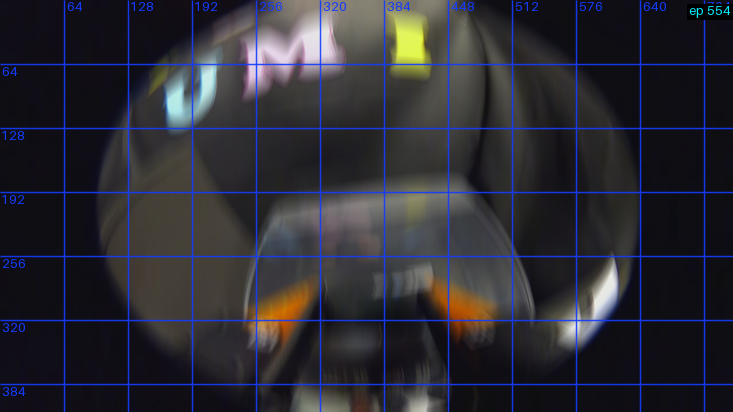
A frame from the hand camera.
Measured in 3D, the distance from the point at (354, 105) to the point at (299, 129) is 197 millimetres.
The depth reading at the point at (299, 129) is 524 millimetres.
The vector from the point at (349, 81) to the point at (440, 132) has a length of 392 millimetres.
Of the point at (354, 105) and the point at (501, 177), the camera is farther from the point at (501, 177).
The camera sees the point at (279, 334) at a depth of 71 millimetres.
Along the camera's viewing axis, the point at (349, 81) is 449 millimetres out.
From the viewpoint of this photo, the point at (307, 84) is 429 millimetres away.
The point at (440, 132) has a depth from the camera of 612 millimetres.
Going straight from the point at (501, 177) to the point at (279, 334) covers 808 millimetres.
